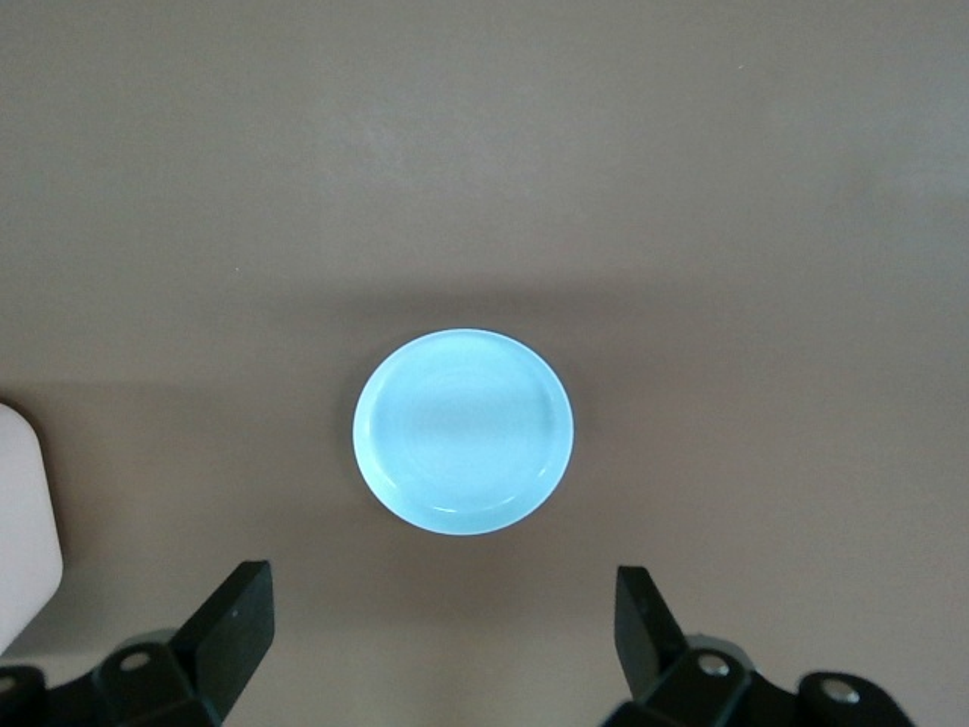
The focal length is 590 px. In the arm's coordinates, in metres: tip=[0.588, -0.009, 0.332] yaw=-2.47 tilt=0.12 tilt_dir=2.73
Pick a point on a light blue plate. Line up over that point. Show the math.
Light blue plate: at (462, 423)
Spot straight below the gripper: (448, 350)
Offset right in the picture ~ 0.010 m
Offset up in the picture ~ -0.065 m
Picture right, in the arm's axes = (cos(yaw), sin(yaw)) = (cos(-2.47), sin(-2.47)) = (-0.783, -0.622)
Picture up, in the arm's axes = (-sin(yaw), cos(yaw)) = (0.622, -0.783)
Move = offset right * picture right + offset up * picture up = 0.010 * (-0.783, -0.622) + (-0.065) * (0.622, -0.783) = (-0.048, 0.045) m
Goal = tip + move = (0.588, -0.009) + (-0.048, 0.045) = (0.540, 0.036) m
Distance to move = sqrt((-0.048)**2 + 0.045**2) = 0.066 m
Already lined up (within 0.02 m)? 0.066 >= 0.02, so no
